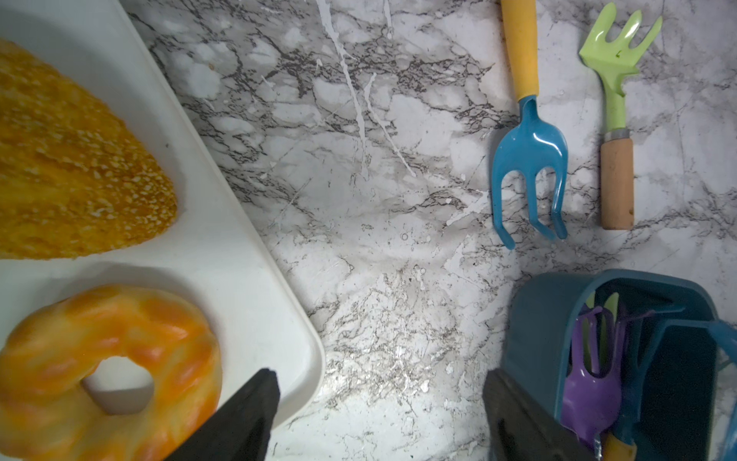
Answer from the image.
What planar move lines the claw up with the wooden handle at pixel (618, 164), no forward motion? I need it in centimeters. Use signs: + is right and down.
(22.0, -3.6)
